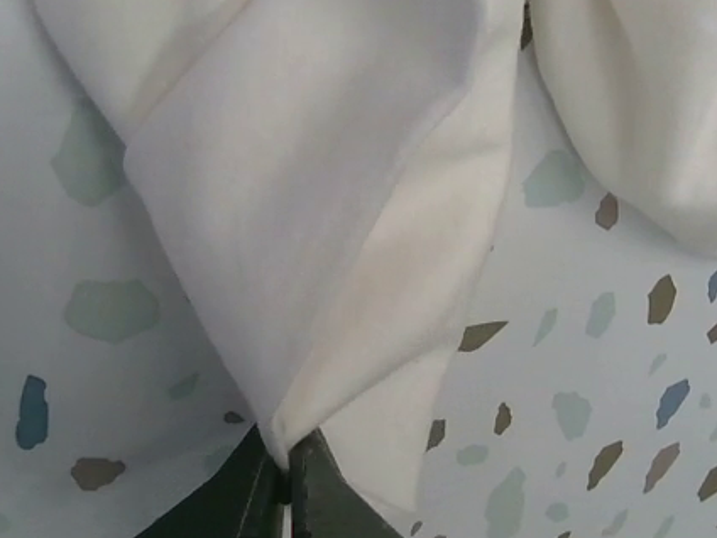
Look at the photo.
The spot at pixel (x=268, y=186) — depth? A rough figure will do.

12cm

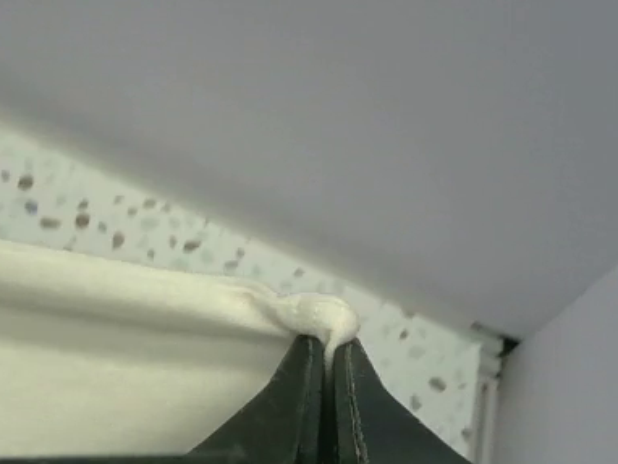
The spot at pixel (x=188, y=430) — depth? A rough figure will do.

18cm

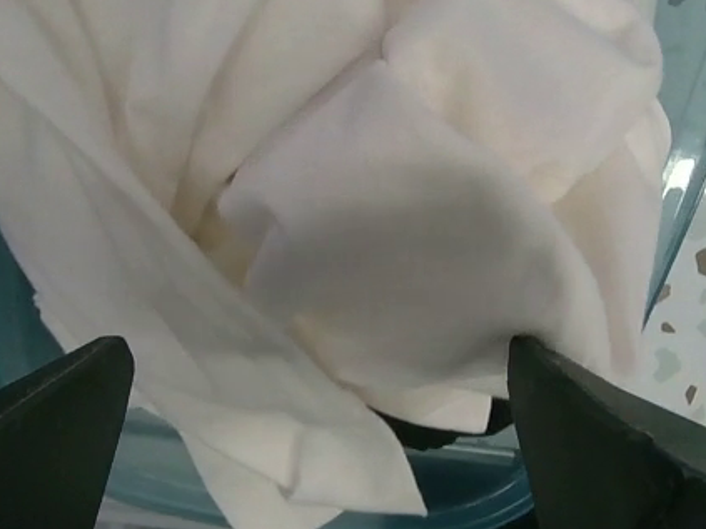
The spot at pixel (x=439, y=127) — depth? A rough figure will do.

13cm

